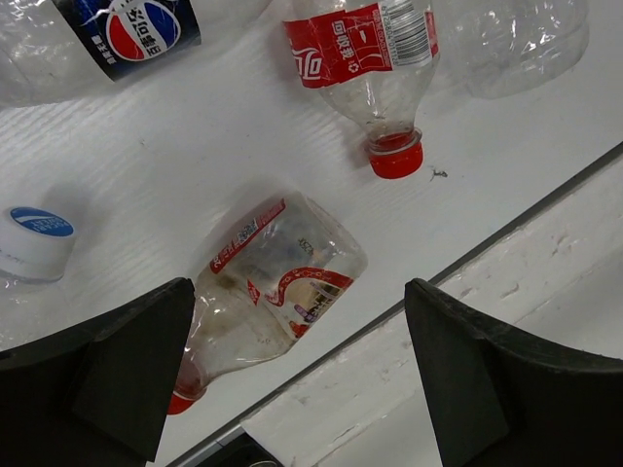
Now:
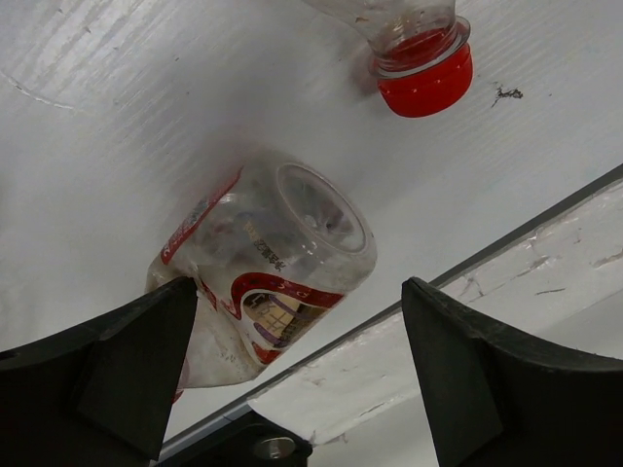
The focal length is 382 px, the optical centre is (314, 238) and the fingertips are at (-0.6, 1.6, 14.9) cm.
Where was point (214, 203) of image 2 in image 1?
[264, 224]
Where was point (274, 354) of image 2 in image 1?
[304, 328]
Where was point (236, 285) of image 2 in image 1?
[283, 279]
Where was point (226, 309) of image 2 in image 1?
[268, 301]
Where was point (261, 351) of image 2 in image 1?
[296, 327]
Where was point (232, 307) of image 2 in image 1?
[275, 298]
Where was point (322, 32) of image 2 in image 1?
[336, 129]
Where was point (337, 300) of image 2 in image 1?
[348, 283]
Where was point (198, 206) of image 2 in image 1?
[244, 229]
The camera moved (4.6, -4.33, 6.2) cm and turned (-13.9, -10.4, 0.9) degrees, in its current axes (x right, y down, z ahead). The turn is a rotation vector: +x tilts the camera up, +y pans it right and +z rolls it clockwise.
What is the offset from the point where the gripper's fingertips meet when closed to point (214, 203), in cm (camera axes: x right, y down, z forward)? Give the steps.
Same point in image 1: (264, 224)
Lens distortion: small
Corrected for the turn = (264, 224) rotated by (13.9, 10.4, -0.9) degrees = (332, 129)
Disparity in x = 332 - 214 = 118 px
Pixels from centre = 332 - 314 = 18 px
Depth = (focal length * move right - pixels from centre * move ahead) / disparity = (382 * 4.6 - 18 * 6.2) / 118 = (1757.2 - 111.6) / 118 = 1645.6 / 118 = 13.9 cm
Right of the camera = (x - centre x) * depth / focal length = (214 - 314) * 13.9 / 382 = -3.6 cm
Down from the camera = (y - centre y) * depth / focal length = (203 - 238) * 13.9 / 382 = -1.3 cm
From the fingertips = (right, down, depth) - fingertips = (-3.6, -1.3, 13.9) - (-0.6, 1.6, 14.9) = (-3.0, -2.9, -1.0) cm
If I closed now, would that point be between the fingertips? no
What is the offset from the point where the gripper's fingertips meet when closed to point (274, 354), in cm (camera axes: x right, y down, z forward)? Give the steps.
Same point in image 1: (304, 328)
Lens distortion: small
Corrected for the turn = (304, 328) rotated by (13.9, 10.4, -0.9) degrees = (374, 234)
Disparity in y = 234 - 354 = -120 px
Pixels from centre = 234 - 238 = -4 px
Depth = (focal length * move down - pixels from centre * move ahead) / disparity = (382 * (-4.33) - (-4) * 6.2) / (-120) = (-1654.06 - (-24.8)) / (-120) = -1629.26 / (-120) = 13.6 cm
Right of the camera = (x - centre x) * depth / focal length = (274 - 314) * 13.6 / 382 = -1.4 cm
Down from the camera = (y - centre y) * depth / focal length = (354 - 238) * 13.6 / 382 = 4.1 cm
From the fingertips = (right, down, depth) - fingertips = (-1.4, 4.1, 13.6) - (-0.6, 1.6, 14.9) = (-0.8, 2.5, -1.3) cm
If I closed now, would that point be between the fingertips? maybe
